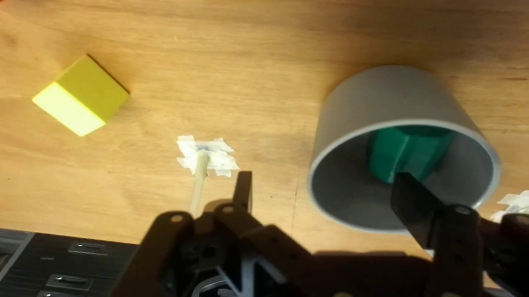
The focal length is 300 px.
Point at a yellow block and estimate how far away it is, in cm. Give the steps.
Position in the image: (81, 99)
Endpoints: (59, 121), (105, 71)
Span in the image = sqrt((105 - 59)^2 + (121 - 71)^2) = 68 px
Physical span: about 4.1 cm
Depth = focal length * physical span / span in the image = 300 * 4.1 / 68 = 18.1 cm
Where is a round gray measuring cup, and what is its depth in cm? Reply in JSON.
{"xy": [391, 96], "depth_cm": 13.5}
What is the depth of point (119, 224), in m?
0.341
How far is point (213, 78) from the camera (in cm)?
18.5
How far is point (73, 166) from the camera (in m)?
0.271
